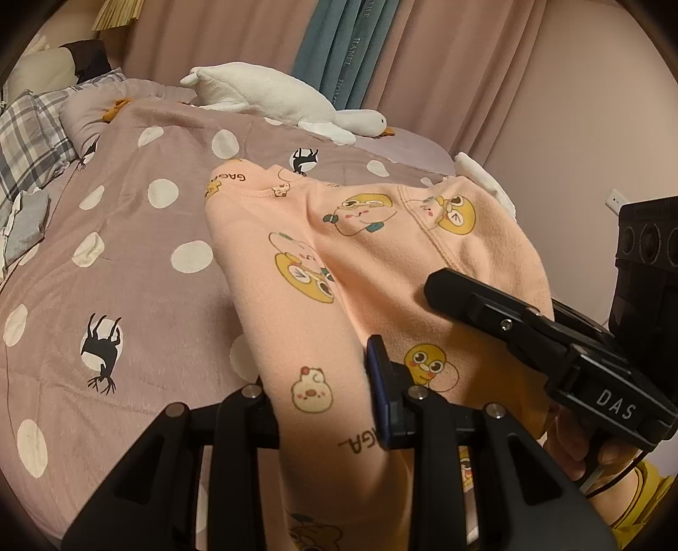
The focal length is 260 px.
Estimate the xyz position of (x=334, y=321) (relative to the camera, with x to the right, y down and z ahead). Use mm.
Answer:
(-2, 17, 99)

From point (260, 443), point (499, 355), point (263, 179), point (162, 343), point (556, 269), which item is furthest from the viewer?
point (556, 269)

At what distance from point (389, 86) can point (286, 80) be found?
0.756 metres

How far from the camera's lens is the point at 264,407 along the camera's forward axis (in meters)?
0.074

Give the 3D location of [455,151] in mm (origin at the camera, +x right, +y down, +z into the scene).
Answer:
(722, -794, 1381)

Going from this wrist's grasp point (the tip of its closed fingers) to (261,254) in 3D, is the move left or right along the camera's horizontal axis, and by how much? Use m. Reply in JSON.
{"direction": "left", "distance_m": 0.031}

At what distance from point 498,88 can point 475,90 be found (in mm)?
170

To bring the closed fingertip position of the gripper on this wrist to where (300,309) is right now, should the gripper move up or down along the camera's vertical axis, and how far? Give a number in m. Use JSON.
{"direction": "up", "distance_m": 0.023}

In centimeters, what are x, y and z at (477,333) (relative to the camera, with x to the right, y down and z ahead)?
(5.9, 2.4, 10.0)

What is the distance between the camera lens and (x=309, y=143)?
60.3cm

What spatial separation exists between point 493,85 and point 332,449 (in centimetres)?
180.6

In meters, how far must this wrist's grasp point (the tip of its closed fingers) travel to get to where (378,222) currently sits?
0.069

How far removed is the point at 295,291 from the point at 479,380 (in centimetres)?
8.9

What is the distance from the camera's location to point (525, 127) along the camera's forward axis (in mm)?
1060

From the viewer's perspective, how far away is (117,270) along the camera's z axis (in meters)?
0.271

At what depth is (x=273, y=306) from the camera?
86 millimetres

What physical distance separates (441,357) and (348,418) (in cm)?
5.6

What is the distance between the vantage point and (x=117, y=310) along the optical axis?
0.234 meters

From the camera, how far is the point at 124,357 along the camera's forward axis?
202mm

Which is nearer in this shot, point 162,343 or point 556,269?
point 162,343

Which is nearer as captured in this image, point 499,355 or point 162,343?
point 499,355

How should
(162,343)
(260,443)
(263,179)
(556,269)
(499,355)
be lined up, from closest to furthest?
(260,443) → (499,355) → (263,179) → (162,343) → (556,269)

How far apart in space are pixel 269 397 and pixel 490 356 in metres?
0.091

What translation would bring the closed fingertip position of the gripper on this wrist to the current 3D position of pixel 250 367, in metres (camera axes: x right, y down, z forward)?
(-0.096, 0.061, 0.124)

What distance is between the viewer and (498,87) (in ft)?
3.388

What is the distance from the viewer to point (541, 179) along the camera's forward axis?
100.3 centimetres

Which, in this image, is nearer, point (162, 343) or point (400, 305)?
point (400, 305)
